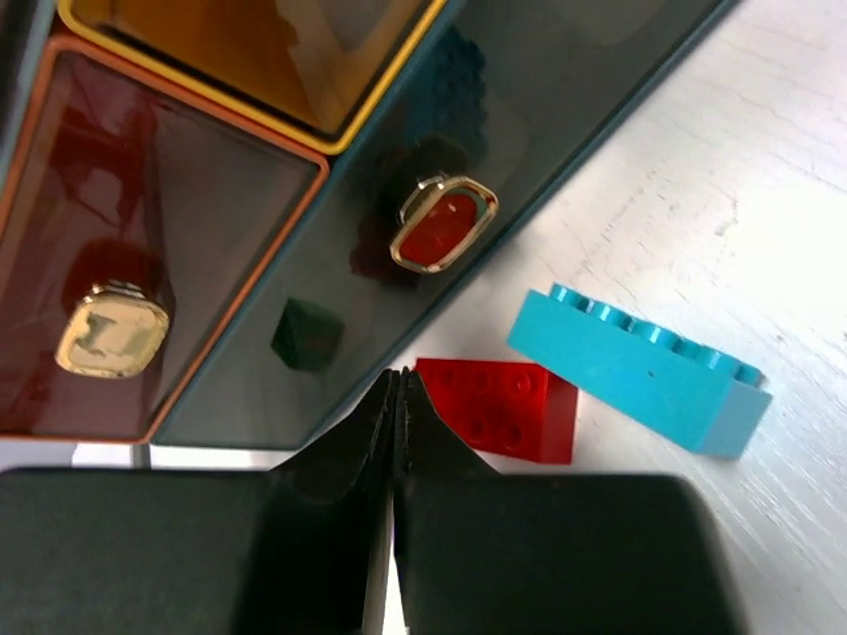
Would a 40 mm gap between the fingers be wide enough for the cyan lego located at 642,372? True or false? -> true
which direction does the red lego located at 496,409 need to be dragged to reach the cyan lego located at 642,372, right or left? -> right
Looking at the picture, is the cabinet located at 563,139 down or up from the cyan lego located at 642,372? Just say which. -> up
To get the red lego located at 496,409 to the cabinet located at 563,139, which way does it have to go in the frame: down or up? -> up
